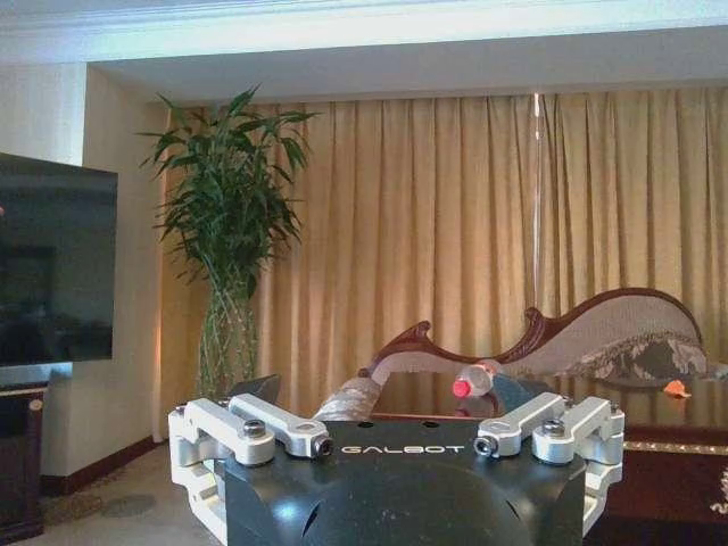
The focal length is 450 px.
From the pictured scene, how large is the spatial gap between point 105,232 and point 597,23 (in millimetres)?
2559

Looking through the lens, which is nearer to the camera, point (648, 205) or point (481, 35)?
point (481, 35)

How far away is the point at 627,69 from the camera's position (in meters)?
2.47

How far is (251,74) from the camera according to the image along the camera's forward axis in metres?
2.51

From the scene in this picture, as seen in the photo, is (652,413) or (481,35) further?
(481,35)

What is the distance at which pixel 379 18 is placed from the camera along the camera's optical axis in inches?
85.66

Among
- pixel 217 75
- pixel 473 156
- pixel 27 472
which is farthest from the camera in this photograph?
pixel 473 156

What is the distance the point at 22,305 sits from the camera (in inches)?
76.70

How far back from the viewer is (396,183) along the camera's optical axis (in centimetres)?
290.0

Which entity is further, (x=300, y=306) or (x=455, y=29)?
(x=300, y=306)

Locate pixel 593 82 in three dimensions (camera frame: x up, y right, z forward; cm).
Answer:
(116.7, 134.3, 263.4)

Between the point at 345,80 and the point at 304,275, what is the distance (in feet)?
4.01

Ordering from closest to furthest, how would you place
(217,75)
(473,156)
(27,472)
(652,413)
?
(652,413) → (27,472) → (217,75) → (473,156)

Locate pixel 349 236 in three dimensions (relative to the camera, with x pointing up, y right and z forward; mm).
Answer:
(278, -112, 2913)

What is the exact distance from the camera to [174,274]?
303.4 cm

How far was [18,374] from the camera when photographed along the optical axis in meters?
2.16

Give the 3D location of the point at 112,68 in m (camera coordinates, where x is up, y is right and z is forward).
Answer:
(1.158, -1.406, 2.436)

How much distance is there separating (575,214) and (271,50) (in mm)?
2009

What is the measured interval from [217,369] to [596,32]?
8.222 ft

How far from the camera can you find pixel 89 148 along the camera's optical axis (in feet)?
7.86

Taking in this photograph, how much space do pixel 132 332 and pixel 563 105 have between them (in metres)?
3.06

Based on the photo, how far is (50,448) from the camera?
2.25m

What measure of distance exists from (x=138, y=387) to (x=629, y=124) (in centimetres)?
350.4
